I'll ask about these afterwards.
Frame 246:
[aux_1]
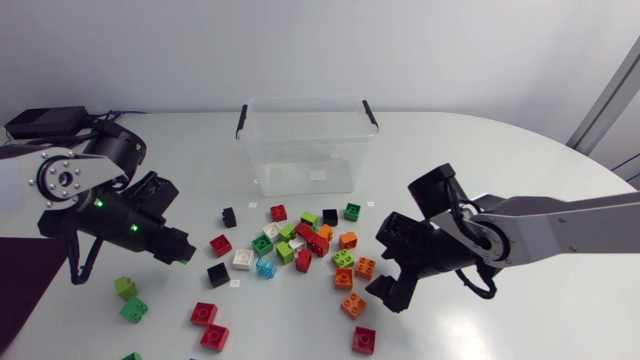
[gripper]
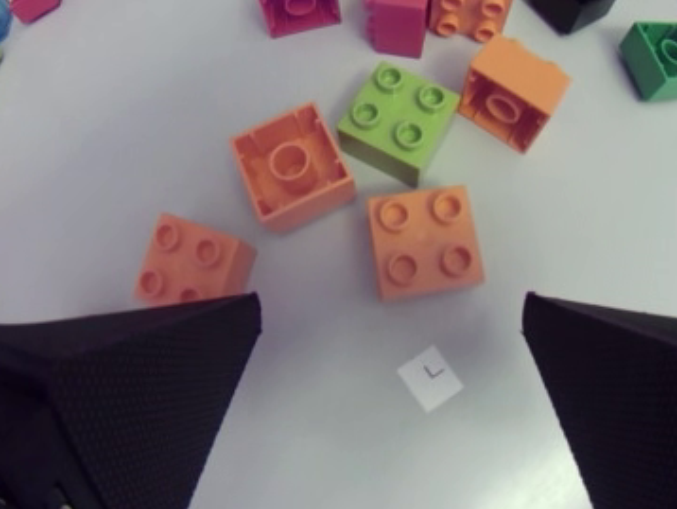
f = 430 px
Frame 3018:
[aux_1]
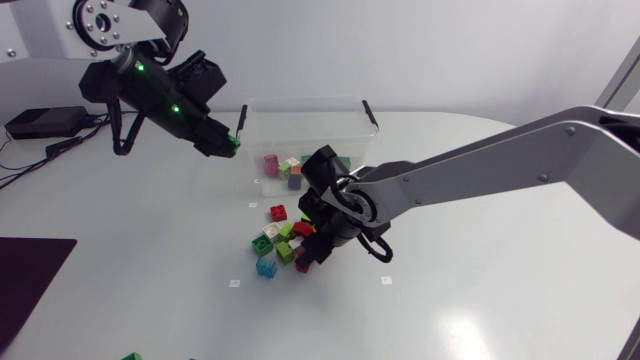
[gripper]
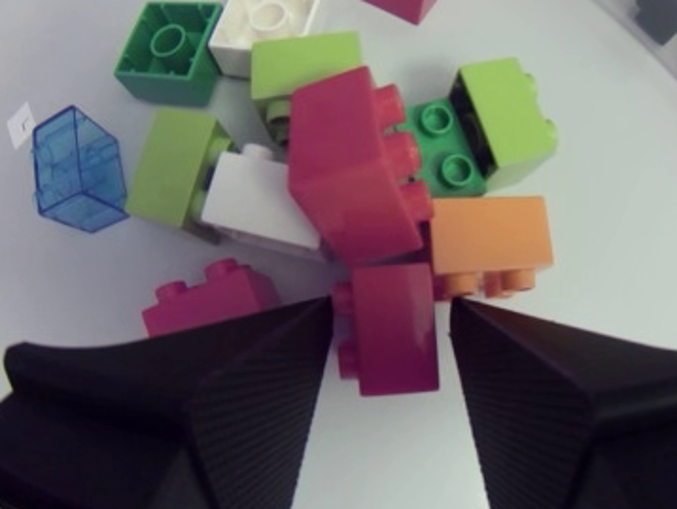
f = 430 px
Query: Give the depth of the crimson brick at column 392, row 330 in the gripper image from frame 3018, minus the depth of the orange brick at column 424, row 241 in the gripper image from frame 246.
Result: -0.033 metres.
